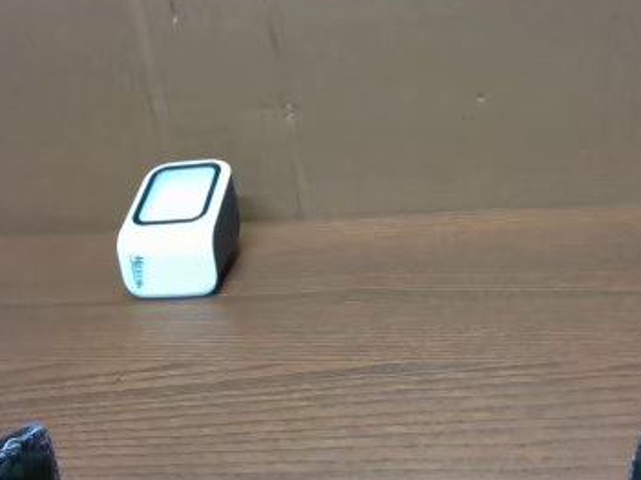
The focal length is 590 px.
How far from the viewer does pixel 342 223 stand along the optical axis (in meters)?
0.63

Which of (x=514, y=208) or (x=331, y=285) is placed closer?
(x=331, y=285)

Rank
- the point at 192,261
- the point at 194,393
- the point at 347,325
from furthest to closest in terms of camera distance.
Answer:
the point at 192,261
the point at 347,325
the point at 194,393

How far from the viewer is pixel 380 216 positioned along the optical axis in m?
0.63

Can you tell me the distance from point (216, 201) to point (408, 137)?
8.06 inches

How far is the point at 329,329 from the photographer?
1.494ft

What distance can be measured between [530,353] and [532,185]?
9.68 inches

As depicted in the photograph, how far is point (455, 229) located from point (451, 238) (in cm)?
1.9

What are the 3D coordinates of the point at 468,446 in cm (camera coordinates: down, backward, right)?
(11.7, -33.1, 8.4)

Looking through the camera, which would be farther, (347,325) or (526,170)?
(526,170)

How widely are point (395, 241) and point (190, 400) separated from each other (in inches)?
10.15

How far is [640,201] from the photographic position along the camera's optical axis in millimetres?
574

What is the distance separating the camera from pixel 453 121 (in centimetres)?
58.1

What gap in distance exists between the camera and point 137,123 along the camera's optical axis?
0.66 meters

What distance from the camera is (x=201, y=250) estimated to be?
1.675 feet

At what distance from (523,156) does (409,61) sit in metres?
0.15

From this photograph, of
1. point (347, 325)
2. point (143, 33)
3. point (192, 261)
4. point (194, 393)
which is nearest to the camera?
point (194, 393)

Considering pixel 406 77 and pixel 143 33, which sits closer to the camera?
pixel 406 77

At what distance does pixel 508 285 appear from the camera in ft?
1.56

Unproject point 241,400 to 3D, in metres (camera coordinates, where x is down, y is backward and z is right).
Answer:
(0.107, -0.394, -0.052)

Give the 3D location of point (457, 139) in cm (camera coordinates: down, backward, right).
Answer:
(-10.0, -58.8, 13.7)

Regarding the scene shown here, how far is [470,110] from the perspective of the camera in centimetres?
57.3

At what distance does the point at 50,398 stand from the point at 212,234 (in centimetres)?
17.8
